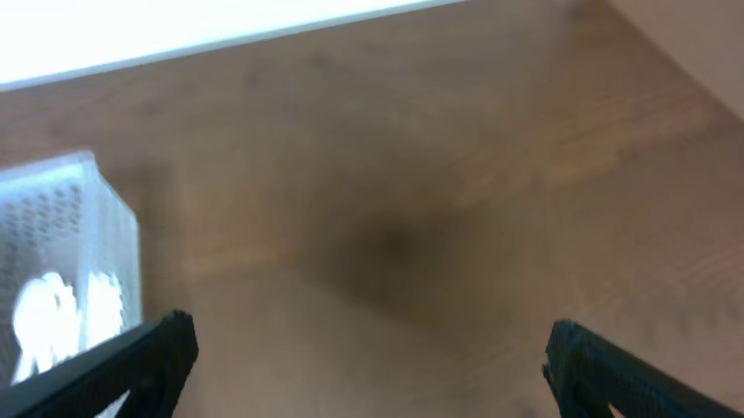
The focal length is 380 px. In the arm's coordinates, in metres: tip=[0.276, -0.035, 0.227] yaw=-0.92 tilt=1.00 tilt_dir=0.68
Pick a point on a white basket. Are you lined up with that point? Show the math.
White basket: pixel (68, 221)
Going straight down, the gripper lands at: (382, 414)
Gap right in the image ≈ -0.300 m
Gap up in the image ≈ 0.158 m
Image right, in the arm's axes = (cos(yaw), sin(yaw)) = (cos(-0.92), sin(-0.92)) = (0.606, -0.796)
Image up, in the arm's axes = (-sin(yaw), cos(yaw)) = (0.796, 0.606)
Move = gap right · image right + gap up · image up = -0.300 · (0.606, -0.796) + 0.158 · (0.796, 0.606) = (-0.056, 0.335) m
New position = tip + move = (0.276, -0.035) + (-0.056, 0.335) = (0.220, 0.300) m
Length of the move = √((-0.056)² + 0.335²) = 0.340 m
Lined up (within 0.02 m)? 0.340 ≥ 0.02, so no
